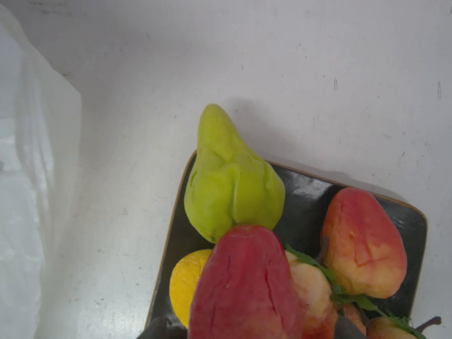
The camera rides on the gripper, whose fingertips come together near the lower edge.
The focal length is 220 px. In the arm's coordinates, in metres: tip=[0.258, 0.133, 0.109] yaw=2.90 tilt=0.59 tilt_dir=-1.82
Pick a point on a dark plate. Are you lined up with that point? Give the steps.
Dark plate: pixel (304, 201)
Going straight down, the gripper lands at: (240, 328)
Gap right in the picture ~ 0.057 m
Gap up in the picture ~ 0.061 m
Picture right, in the arm's axes = (cos(yaw), sin(yaw)) = (cos(2.90), sin(2.90)) = (-0.971, 0.239)
Picture up, in the arm's axes = (-sin(yaw), cos(yaw)) = (-0.239, -0.971)
Move = gap right * picture right + gap up * picture up = 0.057 * (-0.971, 0.239) + 0.061 * (-0.239, -0.971) = (-0.070, -0.046) m
Target = tip + move = (0.258, 0.133) + (-0.070, -0.046) = (0.188, 0.087) m
Length of the move = sqrt((-0.070)**2 + (-0.046)**2) = 0.084 m
Lined up (within 0.02 m)? 0.084 >= 0.02, so no
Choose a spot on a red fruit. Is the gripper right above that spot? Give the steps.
Red fruit: pixel (244, 307)
Going straight down, the gripper lands at: (240, 328)
Gap right in the picture ~ 0.001 m
Gap up in the picture ~ 0.011 m
Picture right, in the arm's axes = (cos(yaw), sin(yaw)) = (cos(2.90), sin(2.90)) = (-0.971, 0.239)
Picture up, in the arm's axes = (-sin(yaw), cos(yaw)) = (-0.239, -0.971)
Move = gap right * picture right + gap up * picture up = 0.001 * (-0.971, 0.239) + 0.011 * (-0.239, -0.971) = (-0.004, -0.010) m
Target = tip + move = (0.258, 0.133) + (-0.004, -0.010) = (0.254, 0.123) m
Length of the move = sqrt((-0.004)**2 + (-0.010)**2) = 0.011 m
Lined up (within 0.02 m)? 0.011 < 0.02, so yes
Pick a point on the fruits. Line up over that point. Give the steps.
Fruits: pixel (362, 245)
Going straight down, the gripper lands at: (240, 328)
Gap right in the picture ~ 0.082 m
Gap up in the picture ~ 0.031 m
Picture right, in the arm's axes = (cos(yaw), sin(yaw)) = (cos(2.90), sin(2.90)) = (-0.971, 0.239)
Picture up, in the arm's axes = (-sin(yaw), cos(yaw)) = (-0.239, -0.971)
Move = gap right * picture right + gap up * picture up = 0.082 * (-0.971, 0.239) + 0.031 * (-0.239, -0.971) = (-0.087, -0.011) m
Target = tip + move = (0.258, 0.133) + (-0.087, -0.011) = (0.171, 0.122) m
Length of the move = sqrt((-0.087)**2 + (-0.011)**2) = 0.088 m
Lined up before the move (within 0.02 m)? 0.088 >= 0.02, so no
